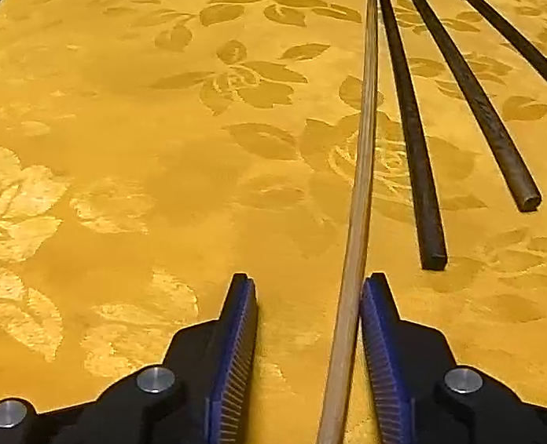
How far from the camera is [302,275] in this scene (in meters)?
0.14

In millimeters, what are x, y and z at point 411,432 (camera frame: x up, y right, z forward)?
(-35, 22, 72)

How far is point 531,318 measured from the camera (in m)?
0.12

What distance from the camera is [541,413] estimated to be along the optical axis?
75 mm

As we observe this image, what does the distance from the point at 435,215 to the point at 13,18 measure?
28.3 cm

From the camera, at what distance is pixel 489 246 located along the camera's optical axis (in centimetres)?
14.1

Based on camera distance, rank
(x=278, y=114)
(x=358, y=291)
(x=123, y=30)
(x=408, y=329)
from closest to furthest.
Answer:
(x=408, y=329) → (x=358, y=291) → (x=278, y=114) → (x=123, y=30)

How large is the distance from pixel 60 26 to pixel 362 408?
0.26 m

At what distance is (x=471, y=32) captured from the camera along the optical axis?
0.23m

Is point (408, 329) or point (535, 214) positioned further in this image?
point (535, 214)

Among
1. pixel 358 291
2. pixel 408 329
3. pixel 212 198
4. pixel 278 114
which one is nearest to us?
pixel 408 329

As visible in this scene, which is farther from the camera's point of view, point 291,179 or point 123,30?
point 123,30

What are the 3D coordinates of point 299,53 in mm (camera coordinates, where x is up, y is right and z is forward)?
(78, 12, 214)

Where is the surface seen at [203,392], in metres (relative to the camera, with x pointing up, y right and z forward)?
(-0.031, -0.013, 0.083)

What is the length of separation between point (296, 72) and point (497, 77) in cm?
9.4

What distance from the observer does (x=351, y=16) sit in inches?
9.30

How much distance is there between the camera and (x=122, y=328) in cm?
12.9

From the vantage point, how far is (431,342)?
94mm

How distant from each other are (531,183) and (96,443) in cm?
14.9

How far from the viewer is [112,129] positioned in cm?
18.4

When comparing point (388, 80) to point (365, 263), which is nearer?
point (365, 263)

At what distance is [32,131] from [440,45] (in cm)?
19.2

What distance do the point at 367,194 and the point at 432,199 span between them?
0.02 metres
